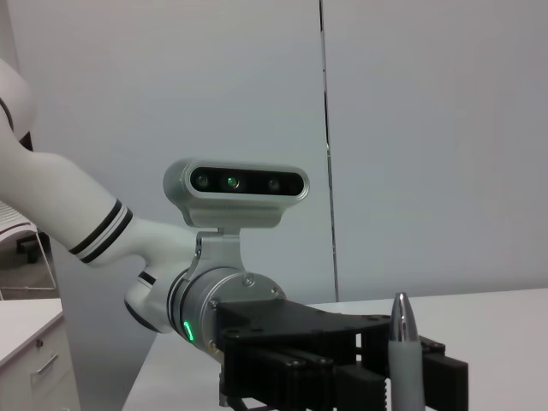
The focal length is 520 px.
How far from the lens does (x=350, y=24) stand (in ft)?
2.281

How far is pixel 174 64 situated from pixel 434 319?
48.0 cm

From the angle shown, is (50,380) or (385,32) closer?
(385,32)

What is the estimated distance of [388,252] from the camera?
2.495ft

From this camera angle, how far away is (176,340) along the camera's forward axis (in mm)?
659

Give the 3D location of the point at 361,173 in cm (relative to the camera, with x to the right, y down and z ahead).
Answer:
(11.6, -4.7, 73.4)

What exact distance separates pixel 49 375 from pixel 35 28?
79.4cm

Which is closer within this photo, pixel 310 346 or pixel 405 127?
pixel 310 346

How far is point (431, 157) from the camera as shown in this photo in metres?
0.730

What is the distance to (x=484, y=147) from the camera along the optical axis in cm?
72.8

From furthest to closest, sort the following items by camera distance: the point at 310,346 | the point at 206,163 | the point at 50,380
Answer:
the point at 50,380
the point at 206,163
the point at 310,346

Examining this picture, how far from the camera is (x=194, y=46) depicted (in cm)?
69.8

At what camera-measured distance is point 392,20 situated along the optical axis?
69.4 centimetres

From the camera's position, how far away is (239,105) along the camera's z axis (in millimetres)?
714

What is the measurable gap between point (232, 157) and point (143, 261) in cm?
19.5

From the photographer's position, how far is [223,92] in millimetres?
710

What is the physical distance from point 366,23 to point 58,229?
46.6 cm

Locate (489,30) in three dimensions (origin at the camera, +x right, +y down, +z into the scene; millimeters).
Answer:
(279, -235, 697)

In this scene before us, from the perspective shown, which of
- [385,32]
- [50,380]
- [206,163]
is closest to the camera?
[206,163]

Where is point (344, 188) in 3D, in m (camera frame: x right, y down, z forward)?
(0.093, -0.026, 0.739)

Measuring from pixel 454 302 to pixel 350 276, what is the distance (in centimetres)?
14.7

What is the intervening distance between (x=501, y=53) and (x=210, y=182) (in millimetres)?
545
